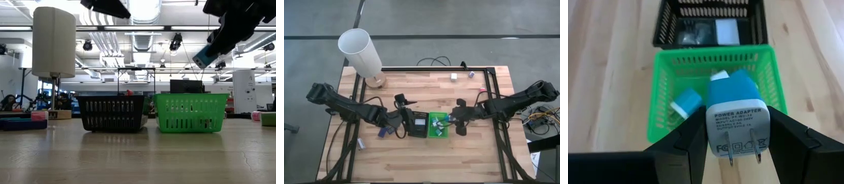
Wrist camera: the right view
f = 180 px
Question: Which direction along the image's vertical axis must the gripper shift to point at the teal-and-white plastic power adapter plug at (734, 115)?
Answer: up

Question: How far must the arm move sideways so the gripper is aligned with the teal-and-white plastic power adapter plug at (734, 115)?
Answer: left 0.5 cm

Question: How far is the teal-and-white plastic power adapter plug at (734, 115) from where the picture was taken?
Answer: 8.5 cm

